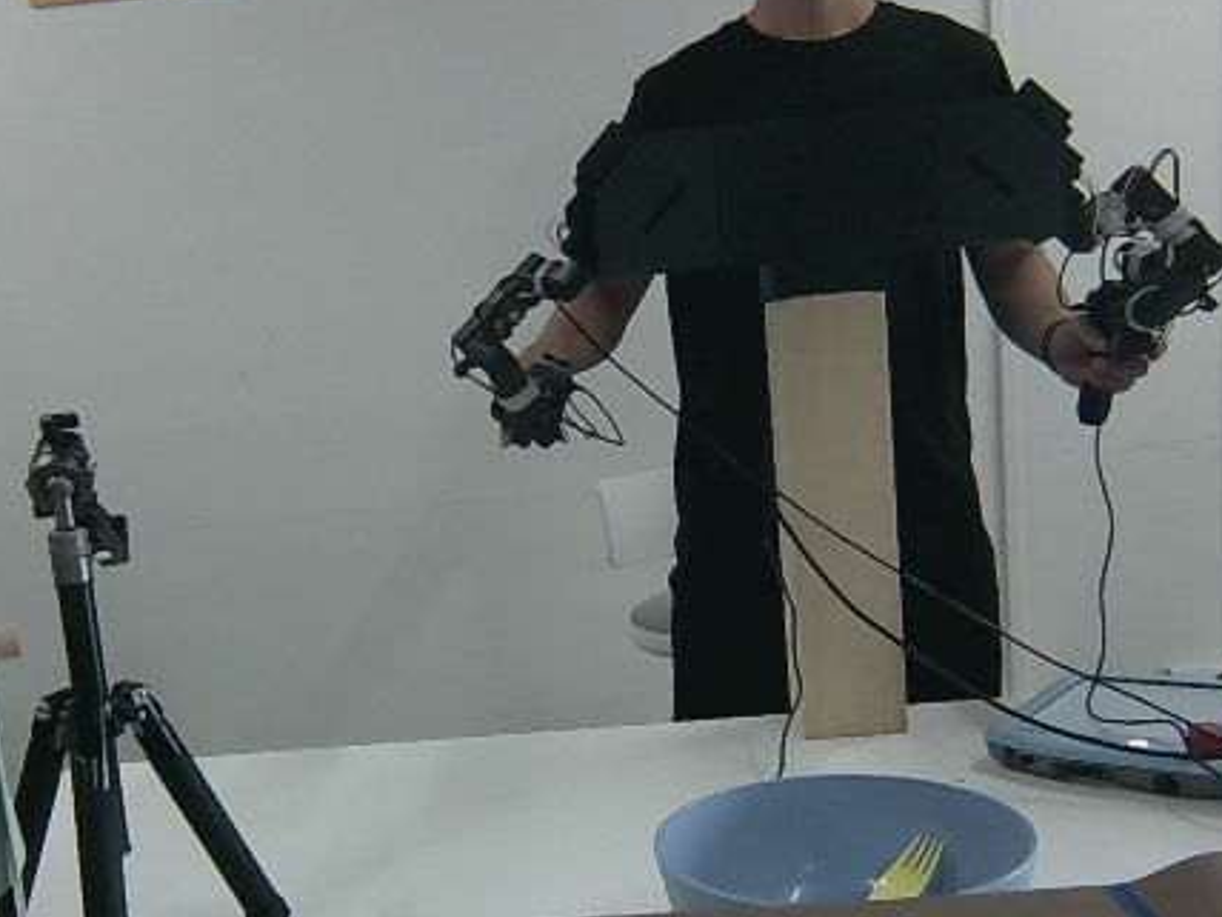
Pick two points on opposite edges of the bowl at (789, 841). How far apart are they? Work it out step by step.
Actual span ≈ 19.4 cm
Edge pixels: (658, 851), (1028, 824)
Apparent span = √((1028 − 658)² + (851 − 824)²) = 371 px
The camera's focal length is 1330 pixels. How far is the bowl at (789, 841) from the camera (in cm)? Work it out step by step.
Depth = focal length × actual span ÷ apparent span = 1330 × 19.4 ÷ 371 = 69.5 cm
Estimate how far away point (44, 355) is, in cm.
240.1
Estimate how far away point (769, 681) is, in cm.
147.8
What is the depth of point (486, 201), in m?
2.364
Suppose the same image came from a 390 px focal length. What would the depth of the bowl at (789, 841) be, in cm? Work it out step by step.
Depth = focal length × actual span ÷ apparent span = 390 × 19.4 ÷ 371 = 20.4 cm
